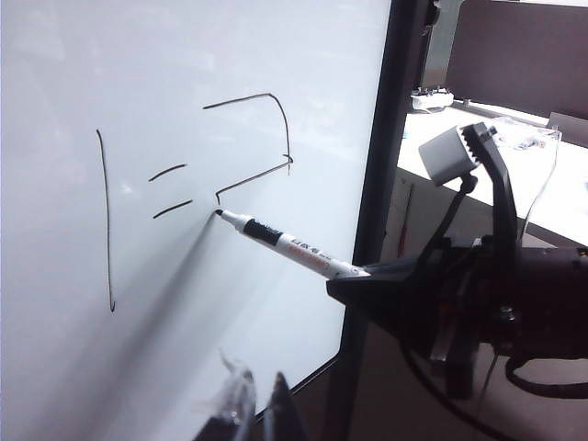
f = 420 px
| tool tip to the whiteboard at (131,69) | 0.210 m |
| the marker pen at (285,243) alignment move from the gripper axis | 0.004 m to the left / 0.075 m down |
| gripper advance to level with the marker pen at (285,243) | 0.182 m |
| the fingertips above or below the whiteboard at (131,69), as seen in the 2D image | below |
